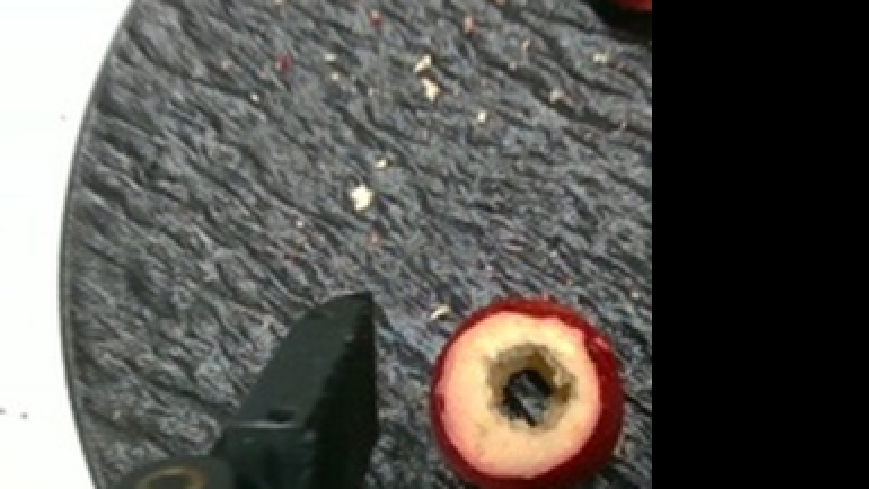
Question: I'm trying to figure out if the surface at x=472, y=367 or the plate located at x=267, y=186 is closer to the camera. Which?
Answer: the surface at x=472, y=367

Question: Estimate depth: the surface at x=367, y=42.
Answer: 6.0 inches

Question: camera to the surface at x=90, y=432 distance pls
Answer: 5.3 inches

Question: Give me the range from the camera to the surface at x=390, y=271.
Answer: 5.5 inches

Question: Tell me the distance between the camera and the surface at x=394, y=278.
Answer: 5.4 inches

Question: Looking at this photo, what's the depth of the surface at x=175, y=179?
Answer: 6.0 inches

